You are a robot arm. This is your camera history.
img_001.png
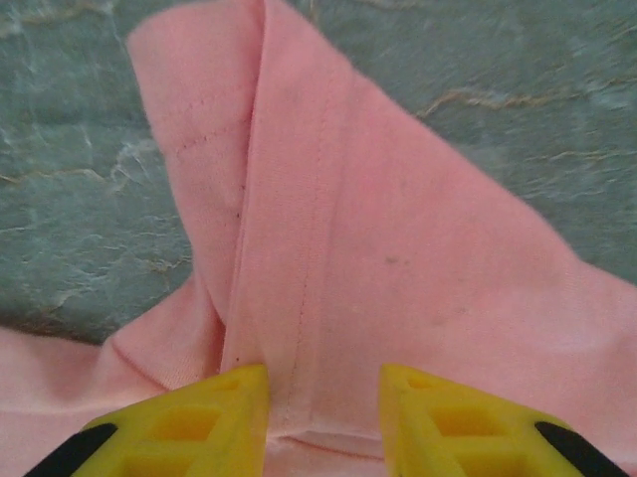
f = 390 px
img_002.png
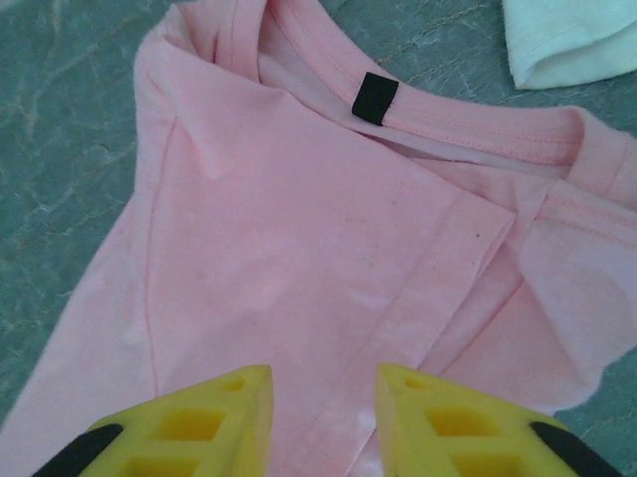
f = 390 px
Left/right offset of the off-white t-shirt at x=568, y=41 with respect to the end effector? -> right: 9.0 centimeters
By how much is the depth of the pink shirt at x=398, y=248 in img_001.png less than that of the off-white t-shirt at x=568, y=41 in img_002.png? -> 4.2 centimeters
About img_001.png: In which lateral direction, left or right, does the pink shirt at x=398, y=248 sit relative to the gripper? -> right
